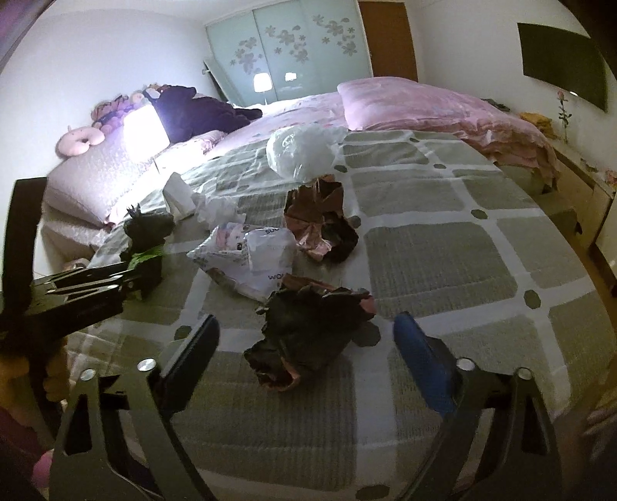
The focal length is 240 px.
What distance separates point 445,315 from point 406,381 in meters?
0.048

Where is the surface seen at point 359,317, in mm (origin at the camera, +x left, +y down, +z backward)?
(-26, 31, -111)

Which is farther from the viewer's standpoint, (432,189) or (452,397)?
(432,189)

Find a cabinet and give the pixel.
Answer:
(579, 193)

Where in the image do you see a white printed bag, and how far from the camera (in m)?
(251, 258), 0.149 m

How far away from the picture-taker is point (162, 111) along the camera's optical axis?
1172 mm

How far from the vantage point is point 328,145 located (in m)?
0.221

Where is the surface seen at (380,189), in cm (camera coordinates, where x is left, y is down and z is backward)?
(-7.5, -6.5, -22.6)

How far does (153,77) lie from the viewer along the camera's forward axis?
1.403m

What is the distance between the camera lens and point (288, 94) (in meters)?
2.944

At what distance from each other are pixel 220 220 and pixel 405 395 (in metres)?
0.199

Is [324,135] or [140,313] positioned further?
[324,135]

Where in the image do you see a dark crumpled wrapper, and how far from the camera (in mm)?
(309, 328), 104 mm

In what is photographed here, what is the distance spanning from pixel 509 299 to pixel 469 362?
0.094 m

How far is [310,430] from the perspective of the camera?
0.304 ft

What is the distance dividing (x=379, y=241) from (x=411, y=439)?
13.7 centimetres

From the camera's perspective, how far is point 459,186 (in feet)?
0.691

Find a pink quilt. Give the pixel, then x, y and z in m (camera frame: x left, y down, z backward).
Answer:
[424,104], at (-0.435, -0.548, -0.670)

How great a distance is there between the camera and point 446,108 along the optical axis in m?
0.638

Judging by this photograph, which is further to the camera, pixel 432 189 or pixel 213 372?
pixel 432 189

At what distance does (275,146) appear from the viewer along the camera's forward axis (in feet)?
0.792

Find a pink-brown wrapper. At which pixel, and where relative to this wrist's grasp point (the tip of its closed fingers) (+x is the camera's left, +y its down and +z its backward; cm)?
(320, 220), offset (-1.0, -6.2, -5.0)

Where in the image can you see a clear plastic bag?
[301,150]
